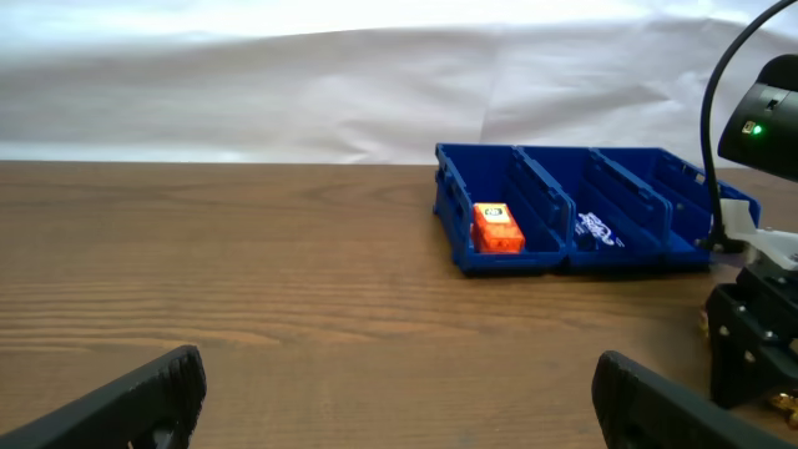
[request] how much left or right till im lined up with the tray at pixel <550, 255>
[reply] 13.6 centimetres to the right
[request] How far to go forward till I'm level with the tray at pixel <550, 255>?
[reply] 27.0 centimetres
